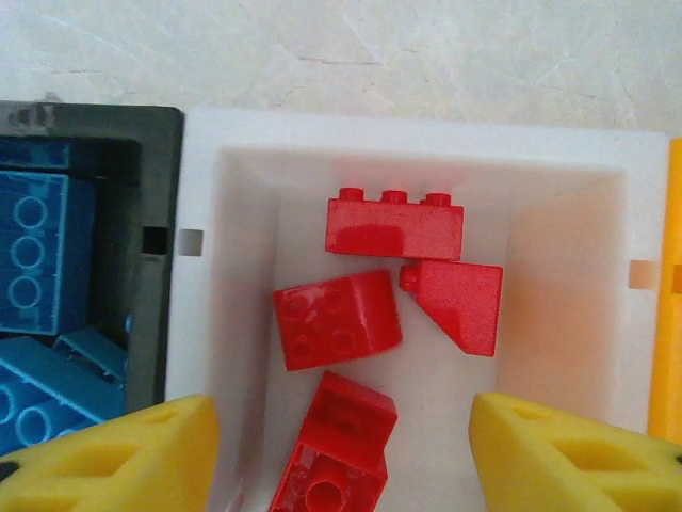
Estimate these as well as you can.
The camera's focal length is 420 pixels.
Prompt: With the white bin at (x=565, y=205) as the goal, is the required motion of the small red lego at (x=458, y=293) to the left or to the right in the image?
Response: right

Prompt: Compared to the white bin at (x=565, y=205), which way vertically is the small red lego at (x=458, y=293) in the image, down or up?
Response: down

